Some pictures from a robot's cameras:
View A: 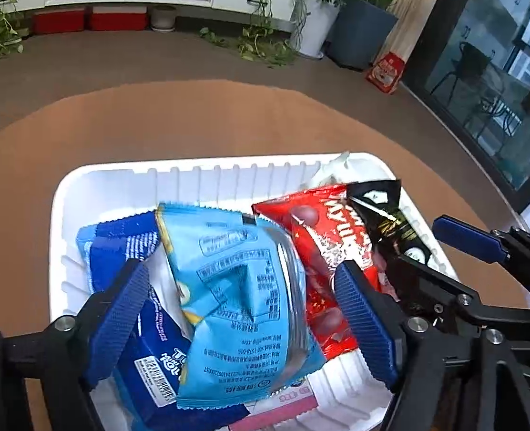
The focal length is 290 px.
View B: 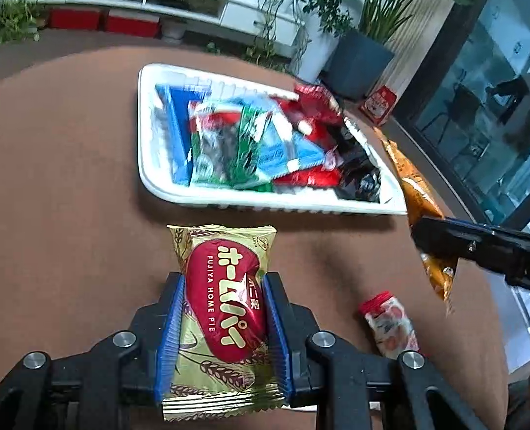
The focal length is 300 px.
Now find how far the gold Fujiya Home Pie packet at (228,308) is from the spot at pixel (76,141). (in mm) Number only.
199
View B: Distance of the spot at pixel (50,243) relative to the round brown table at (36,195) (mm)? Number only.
41
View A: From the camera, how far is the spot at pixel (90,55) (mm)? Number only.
1174
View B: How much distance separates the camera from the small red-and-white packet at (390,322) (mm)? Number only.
190
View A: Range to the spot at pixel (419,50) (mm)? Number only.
2074
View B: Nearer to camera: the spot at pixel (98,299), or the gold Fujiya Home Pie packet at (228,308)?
gold Fujiya Home Pie packet at (228,308)
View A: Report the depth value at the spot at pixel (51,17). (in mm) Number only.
1123
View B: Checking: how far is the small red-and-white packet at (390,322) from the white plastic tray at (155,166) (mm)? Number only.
193
